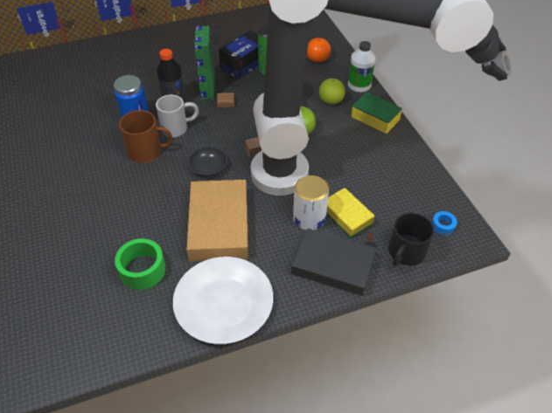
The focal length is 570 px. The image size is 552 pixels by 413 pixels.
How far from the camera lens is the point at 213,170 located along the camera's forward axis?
140.4cm

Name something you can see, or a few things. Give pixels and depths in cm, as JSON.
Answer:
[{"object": "plate", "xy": [222, 299], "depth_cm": 117.1}, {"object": "block", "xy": [226, 99], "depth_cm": 155.0}, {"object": "sponge", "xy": [376, 113], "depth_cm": 148.6}]

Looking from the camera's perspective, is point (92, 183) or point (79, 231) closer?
point (79, 231)

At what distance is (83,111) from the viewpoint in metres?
1.55

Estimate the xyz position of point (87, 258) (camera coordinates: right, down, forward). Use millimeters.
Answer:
(-409, 114, 1241)

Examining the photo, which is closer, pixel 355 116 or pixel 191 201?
pixel 191 201

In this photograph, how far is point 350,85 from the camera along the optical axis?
1608 millimetres

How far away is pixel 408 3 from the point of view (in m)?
1.01

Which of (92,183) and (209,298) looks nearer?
(209,298)

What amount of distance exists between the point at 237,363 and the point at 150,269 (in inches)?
32.24

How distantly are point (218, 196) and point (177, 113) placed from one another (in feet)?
0.91

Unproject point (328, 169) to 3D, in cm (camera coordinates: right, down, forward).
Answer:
(12.9, -9.1, 141.2)

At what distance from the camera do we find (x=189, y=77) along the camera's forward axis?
1.65 meters

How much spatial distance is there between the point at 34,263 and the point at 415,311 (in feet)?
4.24

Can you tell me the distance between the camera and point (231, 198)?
1292 millimetres

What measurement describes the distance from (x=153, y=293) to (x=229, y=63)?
0.74 meters

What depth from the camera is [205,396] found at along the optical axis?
5.923 feet

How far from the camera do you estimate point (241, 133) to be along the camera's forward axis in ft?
4.91
